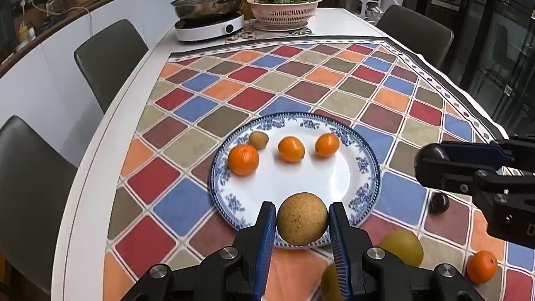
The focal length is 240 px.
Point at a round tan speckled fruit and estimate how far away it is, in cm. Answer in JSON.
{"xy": [303, 217], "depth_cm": 11.1}
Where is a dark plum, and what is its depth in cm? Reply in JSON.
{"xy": [438, 202], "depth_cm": 25.6}
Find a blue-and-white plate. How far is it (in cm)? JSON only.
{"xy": [319, 180], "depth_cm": 29.9}
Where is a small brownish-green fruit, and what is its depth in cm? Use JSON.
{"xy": [259, 140], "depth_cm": 32.2}
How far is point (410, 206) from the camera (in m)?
0.275
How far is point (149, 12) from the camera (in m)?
1.347
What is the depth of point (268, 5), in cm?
61.4
